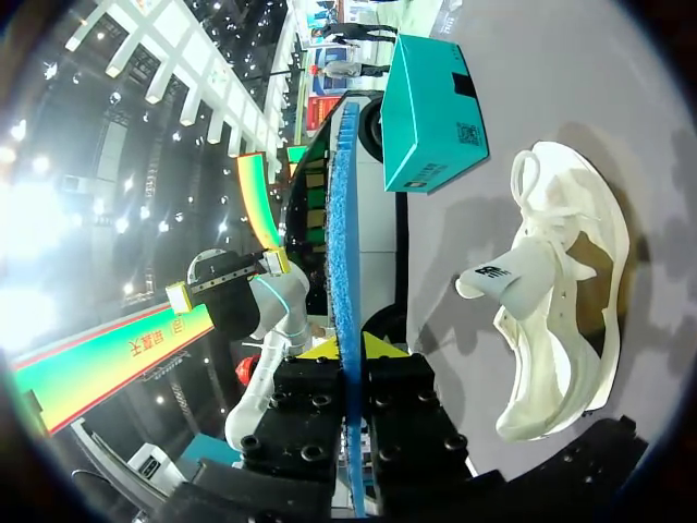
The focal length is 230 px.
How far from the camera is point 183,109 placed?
397.0 centimetres

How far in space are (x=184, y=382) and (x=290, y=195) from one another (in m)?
5.632

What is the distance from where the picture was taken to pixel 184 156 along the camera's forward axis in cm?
440.2

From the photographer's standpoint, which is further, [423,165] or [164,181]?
[164,181]

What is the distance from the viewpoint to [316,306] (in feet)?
8.849

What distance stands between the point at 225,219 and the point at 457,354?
23.027 ft

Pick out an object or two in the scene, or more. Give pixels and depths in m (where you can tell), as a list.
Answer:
- teal shoebox (430,109): 0.325 m
- grey table (610,131)
- insole (344,240)
- white shoe (566,316)

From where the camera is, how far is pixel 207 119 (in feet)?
15.864

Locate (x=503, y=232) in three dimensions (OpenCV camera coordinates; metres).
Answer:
(0.243, -0.029, 0.316)

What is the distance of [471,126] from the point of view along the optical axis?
0.327 m

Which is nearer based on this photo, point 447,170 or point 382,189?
point 447,170

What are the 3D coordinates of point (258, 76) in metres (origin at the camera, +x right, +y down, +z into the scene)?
(-3.301, -6.060, 5.869)

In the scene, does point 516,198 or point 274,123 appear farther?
point 274,123

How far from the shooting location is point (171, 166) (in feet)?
13.379

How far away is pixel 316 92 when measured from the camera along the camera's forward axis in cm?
605.7

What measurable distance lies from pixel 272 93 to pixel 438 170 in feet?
26.697

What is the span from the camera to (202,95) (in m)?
4.318

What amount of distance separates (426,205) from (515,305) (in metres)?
0.654
